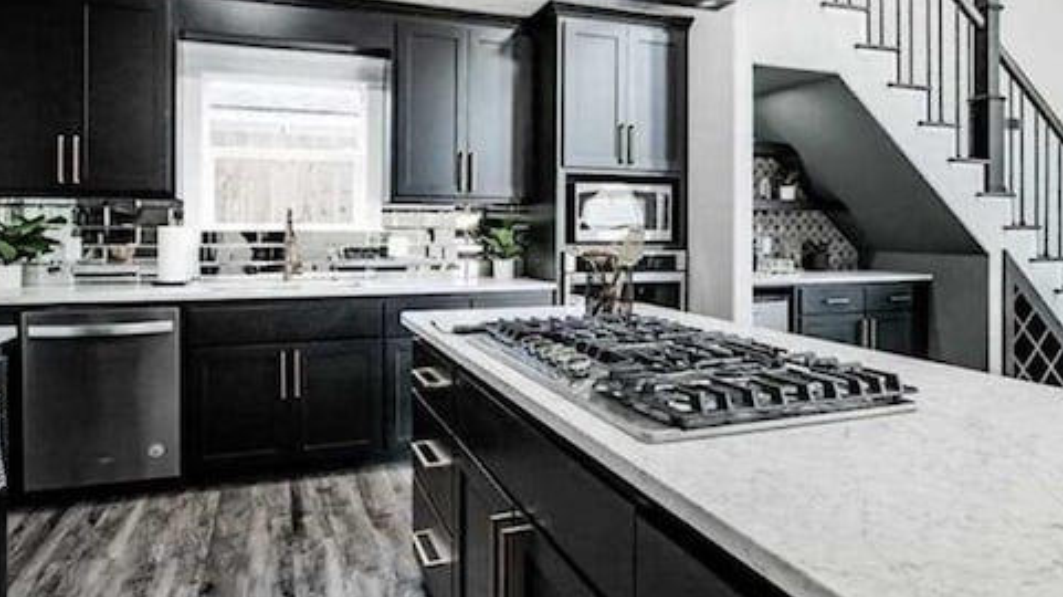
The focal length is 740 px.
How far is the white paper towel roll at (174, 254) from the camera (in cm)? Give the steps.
Endpoints: (177, 225), (177, 284)
Physical span ≈ 30.2 cm
Span in pixels = 284 − 225 = 59 px
Distance from the camera = focal length × physical span / span in pixels = 740 × 30.2 / 59 = 378.8 cm
